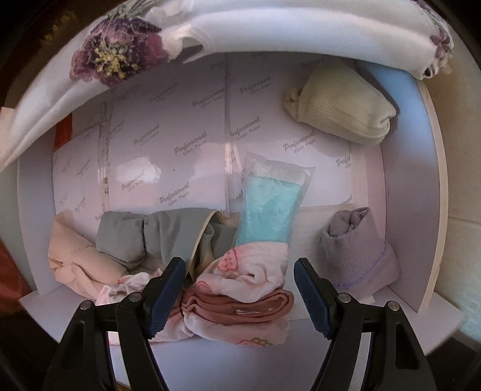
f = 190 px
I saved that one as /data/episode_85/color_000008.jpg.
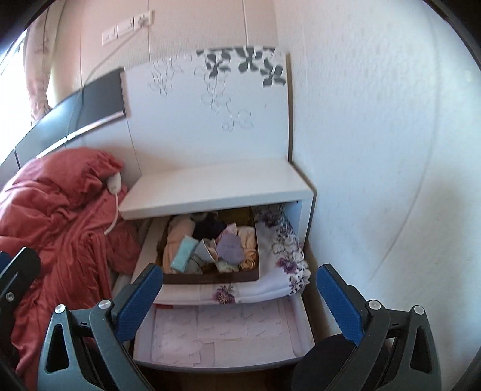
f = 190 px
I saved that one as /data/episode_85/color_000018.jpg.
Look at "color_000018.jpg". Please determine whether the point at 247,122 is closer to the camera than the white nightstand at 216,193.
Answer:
No.
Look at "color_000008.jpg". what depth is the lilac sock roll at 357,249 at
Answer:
17.0 cm.
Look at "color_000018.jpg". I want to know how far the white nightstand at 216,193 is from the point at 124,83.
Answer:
57.0 cm.
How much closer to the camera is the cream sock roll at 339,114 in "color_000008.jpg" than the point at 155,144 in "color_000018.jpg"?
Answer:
48.7 cm.
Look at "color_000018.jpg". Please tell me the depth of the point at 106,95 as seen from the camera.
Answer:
49.1 cm.
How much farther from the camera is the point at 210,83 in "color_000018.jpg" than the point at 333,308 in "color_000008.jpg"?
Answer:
47.3 cm.
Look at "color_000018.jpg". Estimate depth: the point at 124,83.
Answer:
48.0 cm.
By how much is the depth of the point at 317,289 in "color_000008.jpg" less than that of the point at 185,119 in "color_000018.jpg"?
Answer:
52.4 cm.
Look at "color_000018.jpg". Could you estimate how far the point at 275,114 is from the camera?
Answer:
61.5 cm.
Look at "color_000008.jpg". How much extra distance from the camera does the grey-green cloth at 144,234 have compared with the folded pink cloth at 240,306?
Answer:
5.2 cm.
